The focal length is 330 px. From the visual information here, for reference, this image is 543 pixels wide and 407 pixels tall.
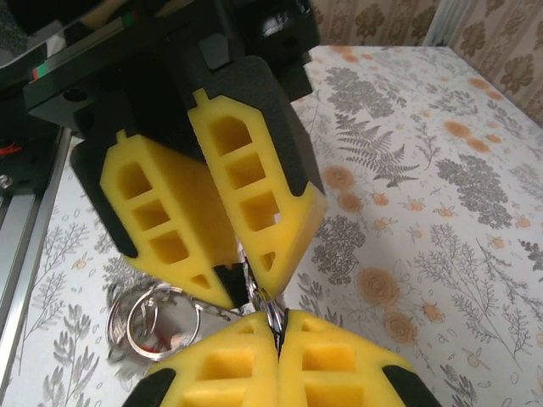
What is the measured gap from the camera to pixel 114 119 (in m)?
0.100

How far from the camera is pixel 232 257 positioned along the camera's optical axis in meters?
0.120

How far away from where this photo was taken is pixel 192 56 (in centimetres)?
9.0

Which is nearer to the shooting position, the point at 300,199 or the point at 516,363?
the point at 300,199

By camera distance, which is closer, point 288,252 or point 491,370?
point 288,252

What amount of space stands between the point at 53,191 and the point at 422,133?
0.488 metres

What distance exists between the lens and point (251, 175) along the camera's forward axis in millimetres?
103

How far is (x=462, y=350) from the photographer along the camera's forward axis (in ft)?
0.943

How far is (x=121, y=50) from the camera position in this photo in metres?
0.094

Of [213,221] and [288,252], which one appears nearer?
[288,252]

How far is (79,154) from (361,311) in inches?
10.61

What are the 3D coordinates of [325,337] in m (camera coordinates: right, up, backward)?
(0.012, -0.030, -0.075)

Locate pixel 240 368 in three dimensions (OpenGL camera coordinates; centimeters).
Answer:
(-0.7, -3.7, -7.3)

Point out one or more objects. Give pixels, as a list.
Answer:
- thin metal keyring [270,307]

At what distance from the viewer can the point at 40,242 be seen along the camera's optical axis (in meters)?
0.316

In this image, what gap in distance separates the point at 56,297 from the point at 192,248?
25.2 centimetres

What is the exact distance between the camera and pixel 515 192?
42.8cm

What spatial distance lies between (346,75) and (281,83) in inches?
19.64
